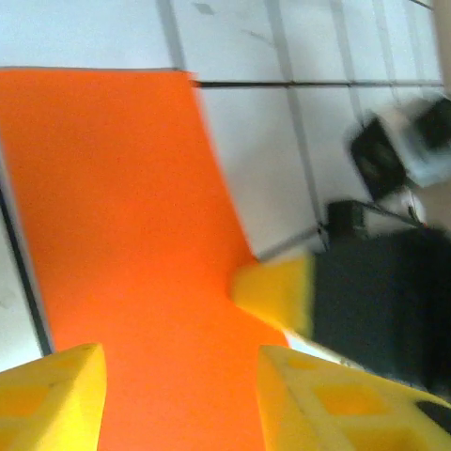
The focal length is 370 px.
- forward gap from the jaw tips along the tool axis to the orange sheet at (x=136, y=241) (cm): 7.2
